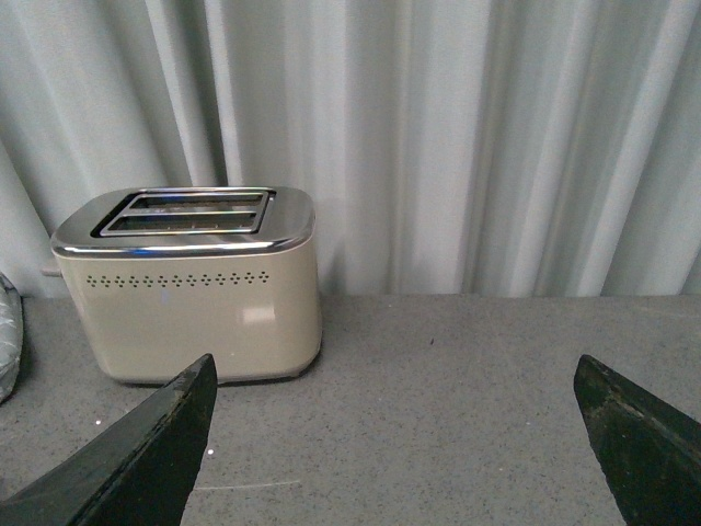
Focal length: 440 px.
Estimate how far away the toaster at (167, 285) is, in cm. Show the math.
Real span ~ 23.7 cm
Edges: (68, 287), (316, 283)
Span in the image = sqrt((316 - 68)**2 + (287 - 283)**2) = 248 px
Distance = focal length * real span / span in the image = 440 * 23.7 / 248 = 42.0 cm
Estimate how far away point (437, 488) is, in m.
0.378
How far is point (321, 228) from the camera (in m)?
0.631
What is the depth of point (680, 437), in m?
0.072
